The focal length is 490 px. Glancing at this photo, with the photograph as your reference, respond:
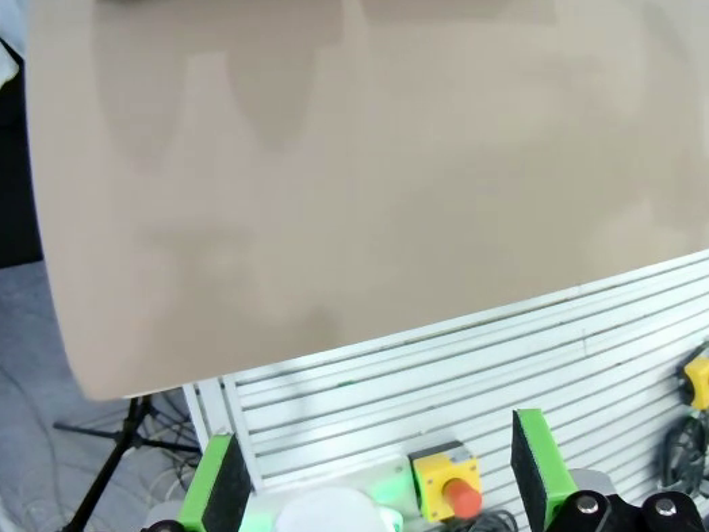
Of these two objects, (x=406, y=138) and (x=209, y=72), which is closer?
(x=209, y=72)

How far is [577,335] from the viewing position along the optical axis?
638mm

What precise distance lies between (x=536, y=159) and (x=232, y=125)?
0.29 m

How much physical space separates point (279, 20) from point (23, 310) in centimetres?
118.8

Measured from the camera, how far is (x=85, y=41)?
1.176 ft

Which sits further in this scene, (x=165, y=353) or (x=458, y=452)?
(x=458, y=452)

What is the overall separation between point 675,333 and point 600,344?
0.580 feet

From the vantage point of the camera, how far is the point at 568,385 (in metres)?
0.64

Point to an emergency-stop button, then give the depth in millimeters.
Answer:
(449, 483), 535 millimeters

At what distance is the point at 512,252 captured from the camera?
455mm

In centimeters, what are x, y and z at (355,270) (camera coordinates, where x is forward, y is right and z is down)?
(42.2, 0.1, 0.3)

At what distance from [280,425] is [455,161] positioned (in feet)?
1.16

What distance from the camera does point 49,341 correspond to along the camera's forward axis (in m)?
1.17

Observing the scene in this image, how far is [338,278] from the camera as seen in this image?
42.0 centimetres

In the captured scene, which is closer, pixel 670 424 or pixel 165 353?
pixel 165 353

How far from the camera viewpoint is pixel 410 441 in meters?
0.59

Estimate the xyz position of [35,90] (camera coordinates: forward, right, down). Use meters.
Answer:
(0.350, -0.281, -0.158)

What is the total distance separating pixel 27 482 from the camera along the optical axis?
115.6cm
